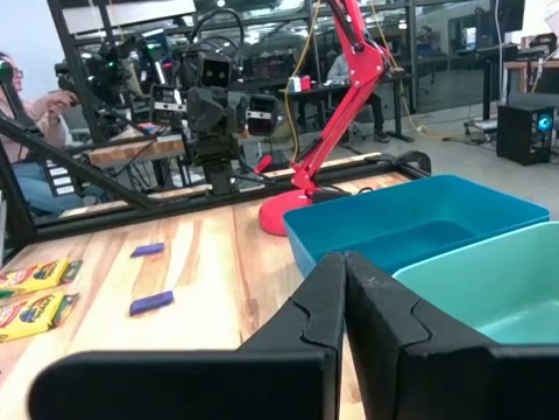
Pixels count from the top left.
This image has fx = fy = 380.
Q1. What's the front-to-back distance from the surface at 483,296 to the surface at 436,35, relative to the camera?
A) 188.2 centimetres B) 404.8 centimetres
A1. B

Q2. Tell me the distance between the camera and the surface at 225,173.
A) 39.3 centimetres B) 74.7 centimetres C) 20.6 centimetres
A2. B

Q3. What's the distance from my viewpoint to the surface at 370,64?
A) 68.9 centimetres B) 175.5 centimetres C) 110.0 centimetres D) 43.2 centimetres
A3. D

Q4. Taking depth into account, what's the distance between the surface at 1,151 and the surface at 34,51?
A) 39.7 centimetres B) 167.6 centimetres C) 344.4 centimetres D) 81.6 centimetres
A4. C

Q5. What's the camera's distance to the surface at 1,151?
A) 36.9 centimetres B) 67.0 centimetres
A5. B

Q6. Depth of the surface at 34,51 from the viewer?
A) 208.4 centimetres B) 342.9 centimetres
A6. B

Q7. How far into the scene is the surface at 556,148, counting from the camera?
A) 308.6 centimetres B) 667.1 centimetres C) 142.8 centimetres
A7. A

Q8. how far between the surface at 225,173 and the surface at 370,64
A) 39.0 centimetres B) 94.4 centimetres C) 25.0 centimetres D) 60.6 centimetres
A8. A

